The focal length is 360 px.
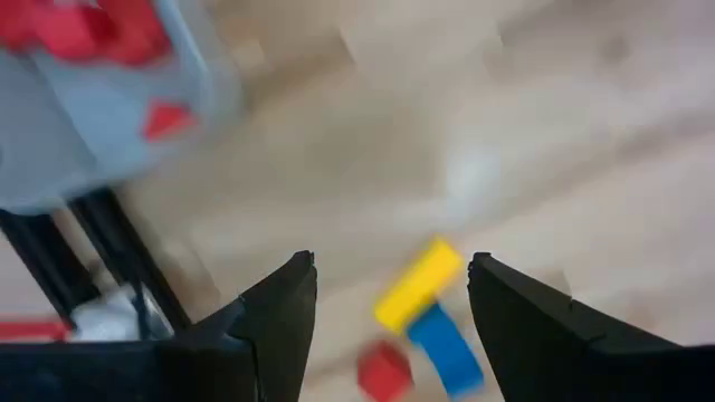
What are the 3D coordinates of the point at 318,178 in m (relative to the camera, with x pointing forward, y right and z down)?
(0.264, -0.030, -0.019)

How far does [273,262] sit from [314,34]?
0.168 meters

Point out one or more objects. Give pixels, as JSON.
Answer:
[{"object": "clear bin", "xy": [99, 123]}]

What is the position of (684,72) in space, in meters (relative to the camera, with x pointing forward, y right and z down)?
(0.245, 0.221, -0.091)

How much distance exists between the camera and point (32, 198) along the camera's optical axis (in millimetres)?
206

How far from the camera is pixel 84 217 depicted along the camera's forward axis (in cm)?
25.4

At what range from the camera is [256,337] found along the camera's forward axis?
6.0cm

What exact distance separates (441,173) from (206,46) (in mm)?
181

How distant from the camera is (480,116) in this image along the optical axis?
0.830 ft

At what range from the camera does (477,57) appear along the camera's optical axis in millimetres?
246

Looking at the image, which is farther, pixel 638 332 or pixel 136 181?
pixel 136 181

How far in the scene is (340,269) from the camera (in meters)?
0.277

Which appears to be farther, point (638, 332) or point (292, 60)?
point (292, 60)

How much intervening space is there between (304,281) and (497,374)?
2.05 inches

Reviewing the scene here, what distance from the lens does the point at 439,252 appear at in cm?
25.6

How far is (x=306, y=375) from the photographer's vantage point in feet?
0.967

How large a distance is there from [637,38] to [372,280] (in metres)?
0.249
